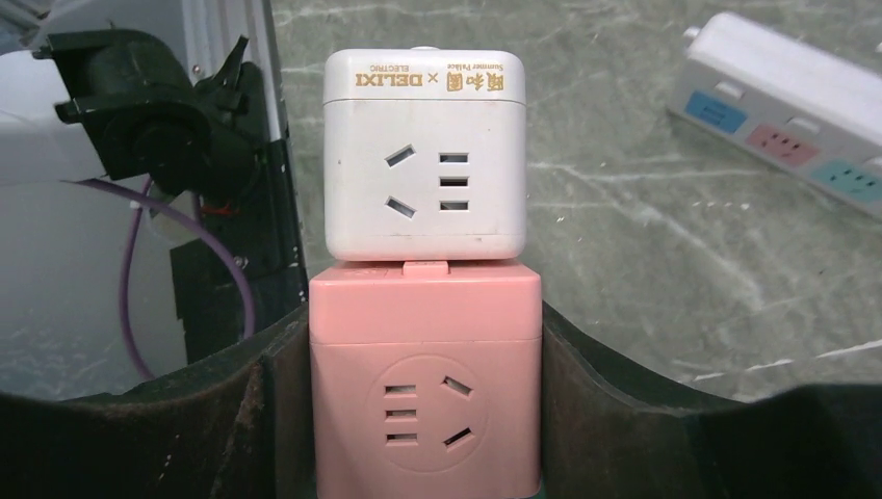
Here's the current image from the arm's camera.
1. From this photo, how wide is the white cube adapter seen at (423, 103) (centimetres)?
5.4 centimetres
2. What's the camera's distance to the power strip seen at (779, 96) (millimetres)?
232 millimetres
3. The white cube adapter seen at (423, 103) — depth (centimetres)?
12.0 centimetres
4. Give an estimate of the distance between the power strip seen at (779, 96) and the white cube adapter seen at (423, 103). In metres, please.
0.215 metres
